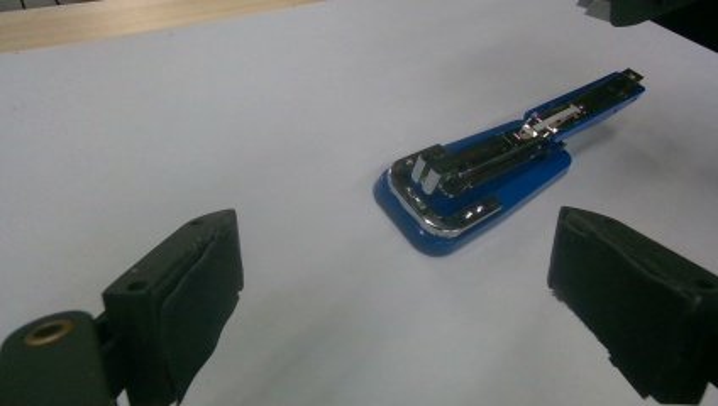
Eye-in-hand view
<question>Say the depth of pixel (x=635, y=132). Report lengths in mm. A rough figure will do.</question>
<answer>292 millimeters</answer>
<question>Guess how far pixel (x=524, y=261) is from the lens. Report lengths in mm. A rough figure will do.</question>
<answer>197 millimeters</answer>
<question>Tell me the distance from the camera to pixel (x=70, y=288). Report lengths in mm. A rough figure will do.</question>
<answer>152 millimeters</answer>
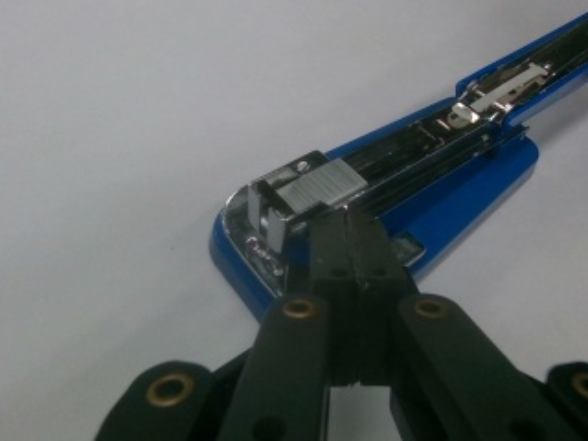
<question>Say the depth of pixel (x=56, y=78). Report lengths in mm. A rough figure will do.</question>
<answer>185 millimeters</answer>
<question>Guess how far pixel (x=206, y=147) is from the lens. Report lengths in mm. A rough figure will do.</question>
<answer>165 millimeters</answer>
<question>Tell me the distance from the camera to pixel (x=129, y=48). Report lengths in mm. A rough figure will do.</question>
<answer>203 millimeters</answer>
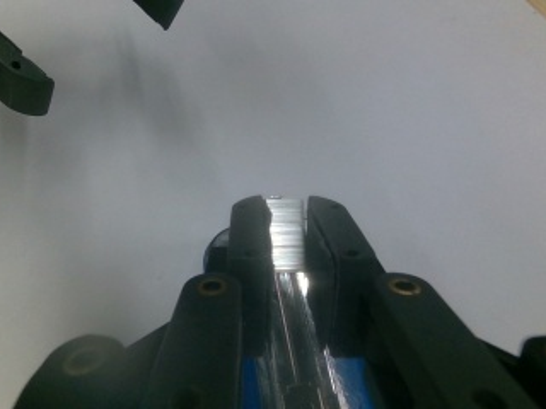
<question>Say the depth of pixel (x=161, y=363). Report lengths in mm. A rough figure will do.</question>
<answer>51 millimeters</answer>
<question>Guess how far pixel (x=325, y=178) is from the lens. Report lengths in mm. A rough figure will do.</question>
<answer>197 millimeters</answer>
<question>Tell me the distance from the camera to pixel (x=17, y=38). Report lengths in mm. A rough figure will do.</question>
<answer>270 millimeters</answer>
